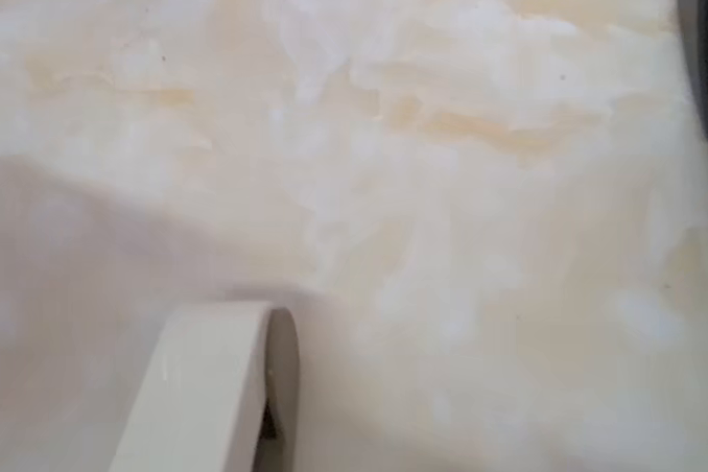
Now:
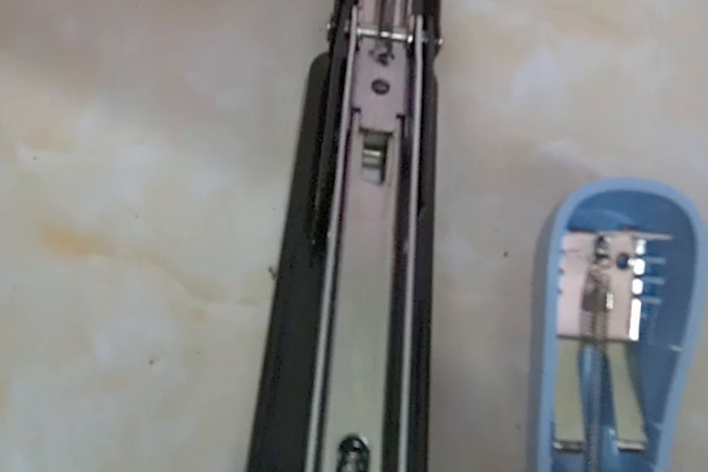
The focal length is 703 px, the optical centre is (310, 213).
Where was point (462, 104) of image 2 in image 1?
out of view
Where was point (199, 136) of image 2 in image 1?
out of view
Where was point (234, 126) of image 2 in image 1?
out of view
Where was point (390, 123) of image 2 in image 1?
out of view
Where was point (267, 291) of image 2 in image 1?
out of view
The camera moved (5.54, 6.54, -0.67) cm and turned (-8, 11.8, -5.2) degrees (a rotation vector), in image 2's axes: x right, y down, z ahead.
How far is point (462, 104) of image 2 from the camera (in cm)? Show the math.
Match in image 1: out of view, so can't triangulate
Estimated depth ≈ 17.7 cm
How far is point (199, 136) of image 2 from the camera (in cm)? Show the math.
Match in image 1: out of view, so can't triangulate
Estimated depth ≈ 17.1 cm
